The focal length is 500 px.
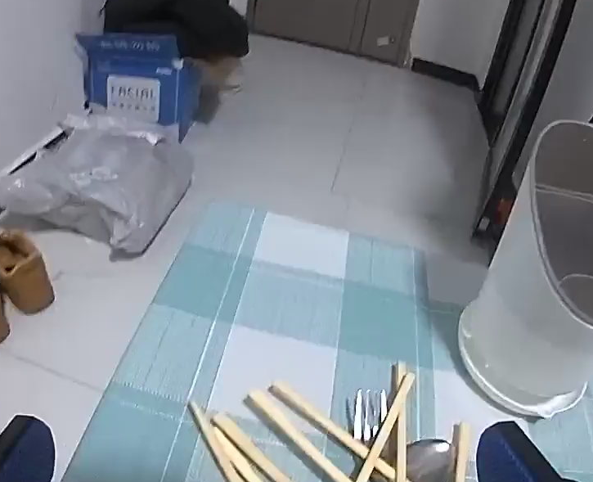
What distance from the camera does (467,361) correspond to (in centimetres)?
34.2

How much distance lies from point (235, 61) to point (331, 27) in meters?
1.16

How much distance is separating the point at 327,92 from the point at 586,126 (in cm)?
175.6

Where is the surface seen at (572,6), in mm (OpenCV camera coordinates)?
(594, -511, 885)

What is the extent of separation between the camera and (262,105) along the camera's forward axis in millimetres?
1740

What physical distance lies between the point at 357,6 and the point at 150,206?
6.197 feet

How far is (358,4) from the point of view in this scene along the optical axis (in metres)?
2.36

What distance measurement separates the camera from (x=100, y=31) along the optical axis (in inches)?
50.67

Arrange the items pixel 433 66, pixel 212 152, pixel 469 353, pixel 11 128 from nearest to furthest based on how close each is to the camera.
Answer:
pixel 469 353 → pixel 11 128 → pixel 212 152 → pixel 433 66

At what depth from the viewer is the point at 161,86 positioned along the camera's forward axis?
1.30 metres

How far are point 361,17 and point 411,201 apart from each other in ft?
4.75

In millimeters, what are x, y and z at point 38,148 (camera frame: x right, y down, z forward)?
(-641, -245, 1141)

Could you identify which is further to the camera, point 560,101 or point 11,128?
point 560,101

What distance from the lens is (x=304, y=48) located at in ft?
8.00

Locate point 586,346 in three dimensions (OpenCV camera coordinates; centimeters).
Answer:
(17.9, 6.0, 26.8)

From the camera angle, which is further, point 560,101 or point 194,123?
point 194,123

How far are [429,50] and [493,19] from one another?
15.06 inches

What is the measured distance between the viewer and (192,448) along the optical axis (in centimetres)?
26.6

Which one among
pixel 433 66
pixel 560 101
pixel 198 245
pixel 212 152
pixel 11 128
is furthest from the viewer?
pixel 433 66

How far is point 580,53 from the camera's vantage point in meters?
1.06

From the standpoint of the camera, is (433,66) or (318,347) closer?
(318,347)

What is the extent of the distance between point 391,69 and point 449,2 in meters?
0.47

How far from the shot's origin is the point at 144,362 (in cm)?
30.5
